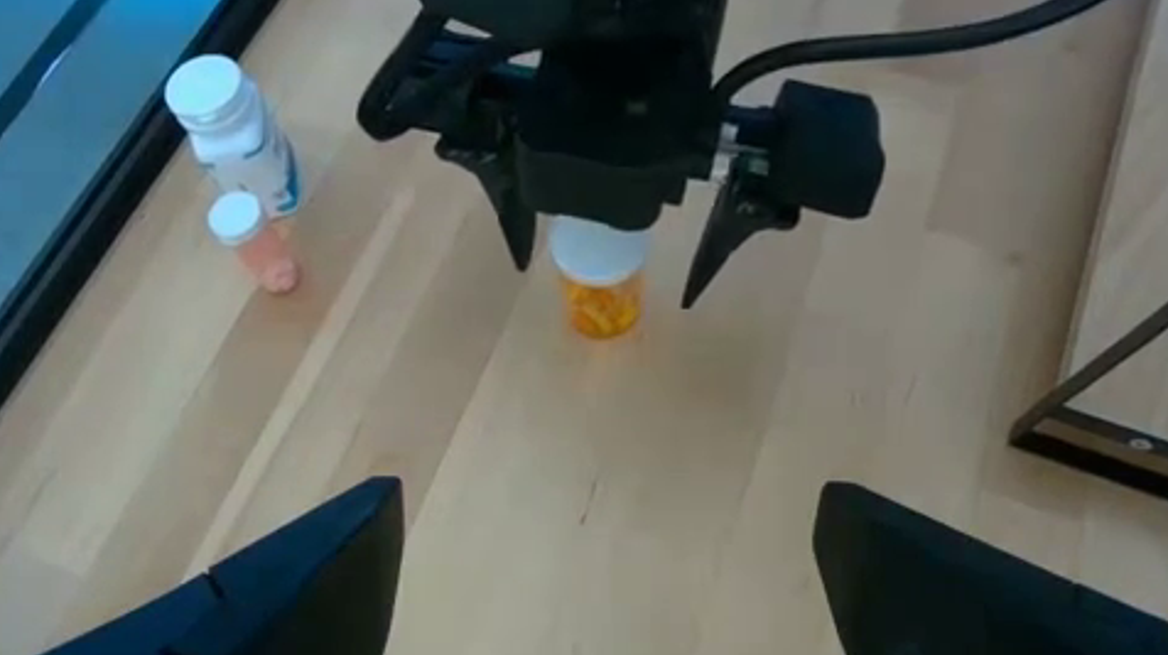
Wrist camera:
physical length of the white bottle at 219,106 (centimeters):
9
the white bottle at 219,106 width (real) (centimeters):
4
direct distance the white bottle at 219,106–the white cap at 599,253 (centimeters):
20
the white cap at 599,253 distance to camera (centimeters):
35
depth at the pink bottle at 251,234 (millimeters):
385
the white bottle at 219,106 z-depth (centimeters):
39
